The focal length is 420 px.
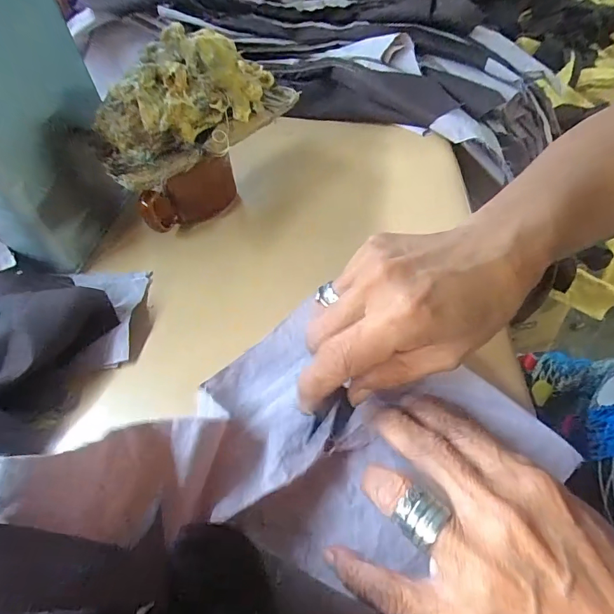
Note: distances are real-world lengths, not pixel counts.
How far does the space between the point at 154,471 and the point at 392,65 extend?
0.435 metres

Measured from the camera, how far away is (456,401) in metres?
0.217

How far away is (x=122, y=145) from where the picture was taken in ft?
0.947

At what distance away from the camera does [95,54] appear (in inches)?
20.36

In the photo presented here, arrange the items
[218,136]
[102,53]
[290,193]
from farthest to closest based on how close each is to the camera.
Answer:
[102,53]
[290,193]
[218,136]

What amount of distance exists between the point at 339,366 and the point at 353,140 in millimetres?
332

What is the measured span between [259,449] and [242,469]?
0.040 ft

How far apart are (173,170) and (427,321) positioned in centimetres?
20.5

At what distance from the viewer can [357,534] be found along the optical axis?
0.597ft

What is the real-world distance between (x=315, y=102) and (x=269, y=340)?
1.083 ft

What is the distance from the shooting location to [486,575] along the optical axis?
0.133 meters

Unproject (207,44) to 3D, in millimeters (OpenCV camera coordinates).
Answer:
(-71, -187, 296)

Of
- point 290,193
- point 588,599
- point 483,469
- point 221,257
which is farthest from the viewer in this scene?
point 290,193

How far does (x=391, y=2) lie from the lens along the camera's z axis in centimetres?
45.1

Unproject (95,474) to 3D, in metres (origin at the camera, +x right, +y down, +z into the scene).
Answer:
(-0.081, 0.064, 0.159)

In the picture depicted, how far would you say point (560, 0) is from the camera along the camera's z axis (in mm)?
1265

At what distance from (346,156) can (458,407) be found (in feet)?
0.967

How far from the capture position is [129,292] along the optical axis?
0.306 metres

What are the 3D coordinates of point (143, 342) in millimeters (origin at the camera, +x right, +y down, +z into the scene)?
(-108, 23, 275)

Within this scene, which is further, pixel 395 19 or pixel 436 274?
pixel 395 19

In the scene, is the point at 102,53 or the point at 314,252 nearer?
the point at 314,252

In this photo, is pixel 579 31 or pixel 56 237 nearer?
pixel 56 237

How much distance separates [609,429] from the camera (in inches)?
9.07
